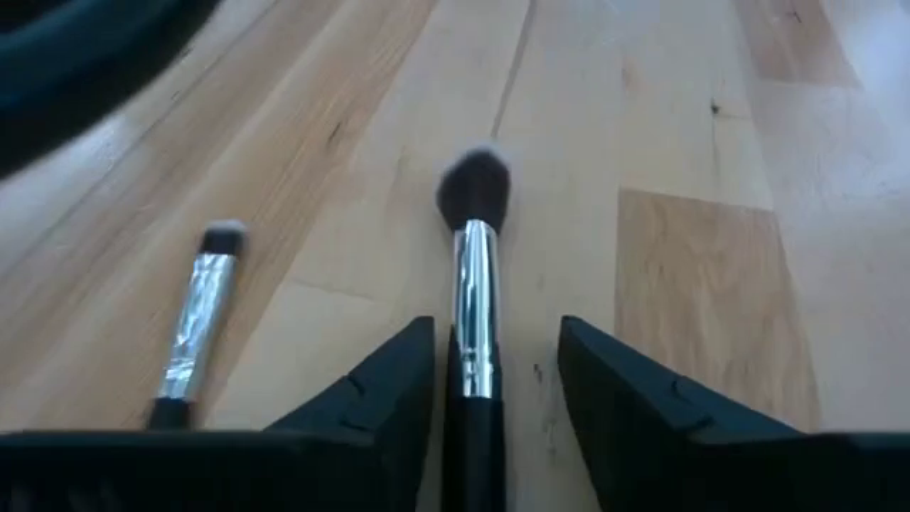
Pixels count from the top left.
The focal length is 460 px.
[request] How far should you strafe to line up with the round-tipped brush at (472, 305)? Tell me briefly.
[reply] 0.7 centimetres to the left, roughly.
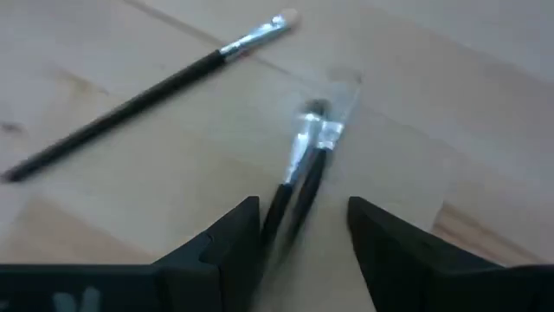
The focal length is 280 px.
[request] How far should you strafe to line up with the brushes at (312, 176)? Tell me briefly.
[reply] 0.3 centimetres to the right, roughly.
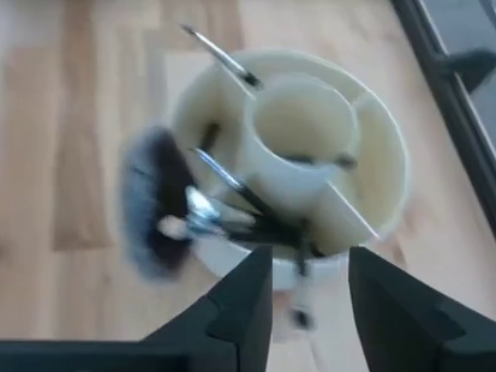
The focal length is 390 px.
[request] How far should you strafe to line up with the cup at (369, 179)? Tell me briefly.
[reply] 4.8 centimetres to the right, roughly.
